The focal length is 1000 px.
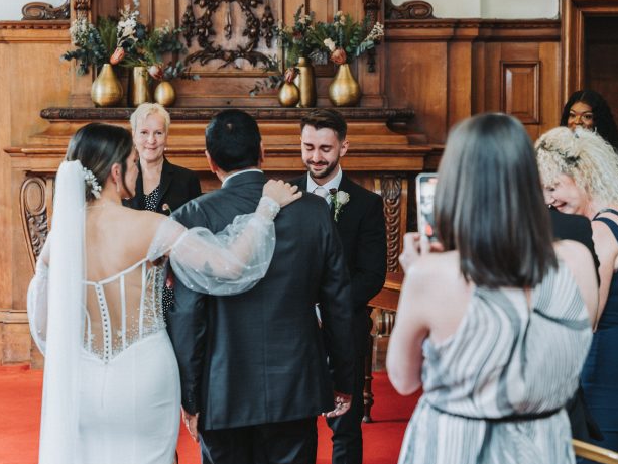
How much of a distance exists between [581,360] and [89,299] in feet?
4.87

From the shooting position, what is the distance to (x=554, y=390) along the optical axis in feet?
6.44

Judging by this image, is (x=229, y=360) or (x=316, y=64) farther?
(x=316, y=64)

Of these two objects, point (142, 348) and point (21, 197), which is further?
point (21, 197)

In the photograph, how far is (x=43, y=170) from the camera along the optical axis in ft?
21.4

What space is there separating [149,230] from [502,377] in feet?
4.20

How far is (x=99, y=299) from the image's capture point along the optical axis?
2896mm

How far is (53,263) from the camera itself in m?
2.87

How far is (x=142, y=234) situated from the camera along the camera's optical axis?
112 inches

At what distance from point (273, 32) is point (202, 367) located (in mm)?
4398

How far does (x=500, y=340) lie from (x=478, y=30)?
535 cm

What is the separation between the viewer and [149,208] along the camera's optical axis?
4355 mm

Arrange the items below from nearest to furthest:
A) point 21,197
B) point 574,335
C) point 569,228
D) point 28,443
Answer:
point 574,335, point 569,228, point 28,443, point 21,197

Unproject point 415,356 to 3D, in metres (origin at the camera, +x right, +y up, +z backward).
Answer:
(0.21, -0.25, -1.98)

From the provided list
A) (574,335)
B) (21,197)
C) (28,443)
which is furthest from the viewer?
(21,197)

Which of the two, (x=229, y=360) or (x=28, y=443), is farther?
(x=28, y=443)

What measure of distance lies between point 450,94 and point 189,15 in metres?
1.90

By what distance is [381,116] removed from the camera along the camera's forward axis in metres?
6.59

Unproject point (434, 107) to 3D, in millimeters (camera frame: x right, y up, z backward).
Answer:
(866, 863, -6959)

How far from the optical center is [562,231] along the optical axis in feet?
8.99

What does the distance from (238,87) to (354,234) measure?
3.46 meters

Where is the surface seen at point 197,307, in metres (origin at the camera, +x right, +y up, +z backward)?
(-0.33, -0.22, -2.93)

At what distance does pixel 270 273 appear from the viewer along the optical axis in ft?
9.65
